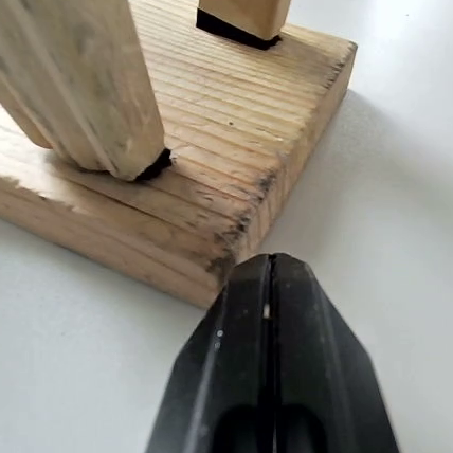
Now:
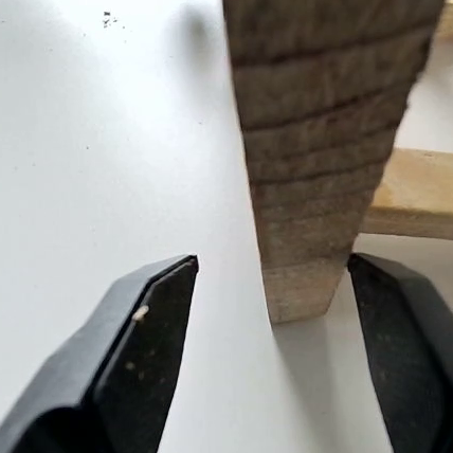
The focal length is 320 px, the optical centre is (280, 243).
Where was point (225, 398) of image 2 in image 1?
out of view
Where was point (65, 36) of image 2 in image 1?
out of view
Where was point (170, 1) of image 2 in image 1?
out of view
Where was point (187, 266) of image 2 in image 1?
on the gripper
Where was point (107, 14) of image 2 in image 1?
out of view
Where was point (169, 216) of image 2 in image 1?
out of view
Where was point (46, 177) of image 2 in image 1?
out of view
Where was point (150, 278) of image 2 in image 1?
on the gripper
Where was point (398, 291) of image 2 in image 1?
on the gripper
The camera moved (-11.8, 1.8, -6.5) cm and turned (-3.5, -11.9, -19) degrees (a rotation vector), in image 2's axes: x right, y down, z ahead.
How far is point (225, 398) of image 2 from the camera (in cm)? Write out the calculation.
In image 1: out of view, so can't triangulate
Depth ≈ 11.2 cm
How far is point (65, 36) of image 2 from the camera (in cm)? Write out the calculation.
In image 1: out of view, so can't triangulate
Depth ≈ 21.1 cm
